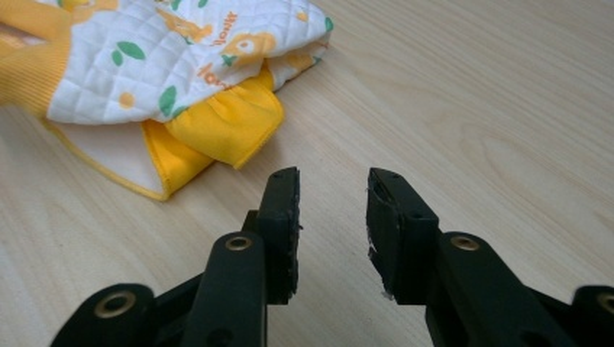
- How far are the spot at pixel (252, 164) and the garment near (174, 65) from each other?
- about 6.0 centimetres
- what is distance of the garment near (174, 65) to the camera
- about 14.7 centimetres
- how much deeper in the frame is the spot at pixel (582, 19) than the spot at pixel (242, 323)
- about 20.9 centimetres
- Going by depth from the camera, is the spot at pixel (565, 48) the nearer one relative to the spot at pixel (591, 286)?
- no
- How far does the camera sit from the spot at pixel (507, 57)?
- about 22.7 centimetres
